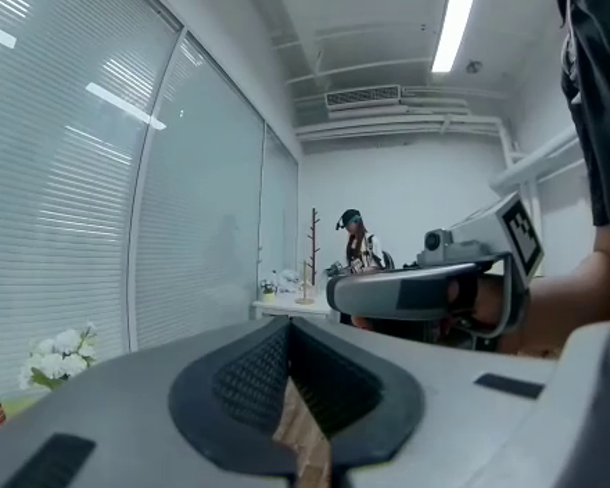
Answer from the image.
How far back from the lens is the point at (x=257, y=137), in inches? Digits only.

64.1

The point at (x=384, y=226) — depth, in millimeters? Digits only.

2741

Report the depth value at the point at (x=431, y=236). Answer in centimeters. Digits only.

19.6

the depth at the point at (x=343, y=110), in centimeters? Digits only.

230.3

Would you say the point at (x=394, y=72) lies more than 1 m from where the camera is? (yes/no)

Yes

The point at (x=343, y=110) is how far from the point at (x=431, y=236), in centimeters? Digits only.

271.3

